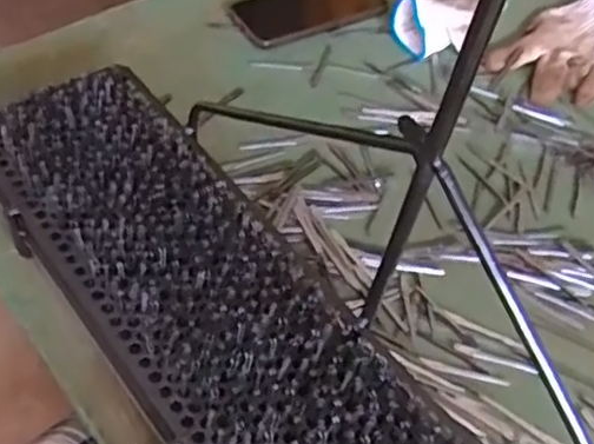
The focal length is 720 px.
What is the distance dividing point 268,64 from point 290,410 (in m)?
0.415

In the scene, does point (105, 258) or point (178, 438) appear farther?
point (105, 258)

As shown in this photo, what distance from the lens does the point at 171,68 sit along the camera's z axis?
0.718 m

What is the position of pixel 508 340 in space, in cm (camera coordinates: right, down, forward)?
(15.9, 9.0, 55.0)

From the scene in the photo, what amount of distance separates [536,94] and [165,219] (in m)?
0.432

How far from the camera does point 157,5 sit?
0.745 m

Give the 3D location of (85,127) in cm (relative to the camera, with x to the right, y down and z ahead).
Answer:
(-15.9, -7.1, 53.0)

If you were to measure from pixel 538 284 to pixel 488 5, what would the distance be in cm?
35.8

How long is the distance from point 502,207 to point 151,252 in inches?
12.81

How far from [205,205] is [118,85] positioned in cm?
14.4

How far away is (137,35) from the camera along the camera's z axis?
28.27 inches

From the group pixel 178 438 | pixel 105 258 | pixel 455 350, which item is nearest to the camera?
pixel 178 438

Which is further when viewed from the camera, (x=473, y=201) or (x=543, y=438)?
(x=473, y=201)

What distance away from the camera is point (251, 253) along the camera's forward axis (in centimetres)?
47.9

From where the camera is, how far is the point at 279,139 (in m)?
0.656

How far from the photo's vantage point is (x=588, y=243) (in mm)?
635

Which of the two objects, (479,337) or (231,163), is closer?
(479,337)

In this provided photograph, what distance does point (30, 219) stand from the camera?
19.57 inches

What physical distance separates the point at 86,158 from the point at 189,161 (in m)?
0.074

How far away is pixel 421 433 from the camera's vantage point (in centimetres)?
41.3

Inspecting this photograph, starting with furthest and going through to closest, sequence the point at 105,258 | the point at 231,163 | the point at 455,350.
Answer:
the point at 231,163
the point at 455,350
the point at 105,258

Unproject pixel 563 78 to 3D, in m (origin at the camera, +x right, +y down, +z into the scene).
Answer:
(0.267, -0.144, 0.745)

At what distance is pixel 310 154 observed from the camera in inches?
25.79
